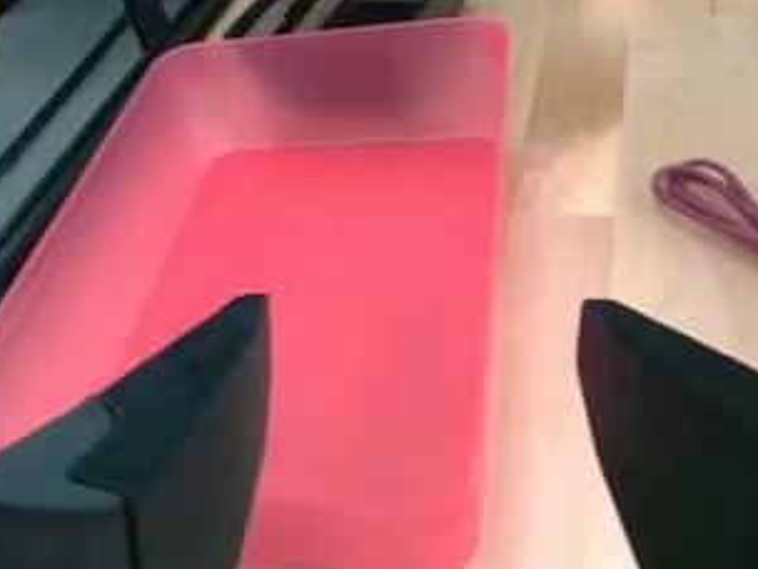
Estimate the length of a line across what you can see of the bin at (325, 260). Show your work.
Real size ~ 19.3 cm
Edge pixels: (21, 274), (489, 304)
Size in pixels = sqrt((489 - 21)**2 + (304 - 274)**2) = 469 px
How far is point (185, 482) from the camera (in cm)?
7.0
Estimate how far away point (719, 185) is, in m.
0.355
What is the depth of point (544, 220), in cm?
37.6
